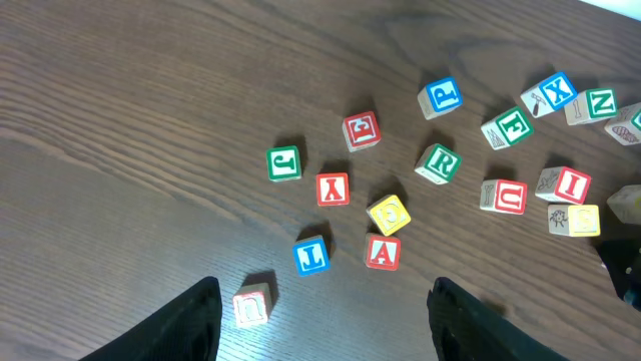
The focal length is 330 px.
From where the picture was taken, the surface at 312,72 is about 34.9 cm away.
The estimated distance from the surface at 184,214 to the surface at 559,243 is 39.6 cm.
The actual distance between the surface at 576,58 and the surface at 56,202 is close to 57.9 cm.
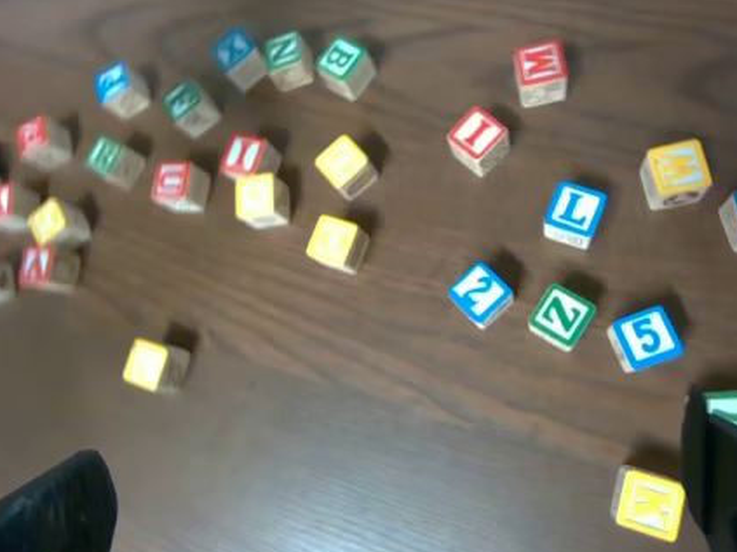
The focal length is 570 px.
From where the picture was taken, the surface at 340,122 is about 44.0 cm away.
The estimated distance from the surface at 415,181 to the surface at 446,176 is 2.3 cm.
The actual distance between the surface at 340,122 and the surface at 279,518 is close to 29.3 cm.
